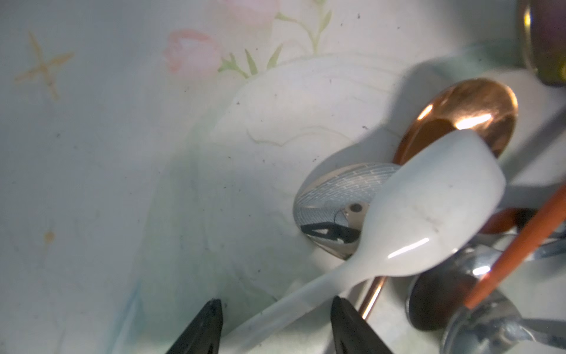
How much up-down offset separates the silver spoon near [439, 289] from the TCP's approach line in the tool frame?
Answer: Up 10 mm
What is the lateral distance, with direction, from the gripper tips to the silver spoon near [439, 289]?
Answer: Right 71 mm
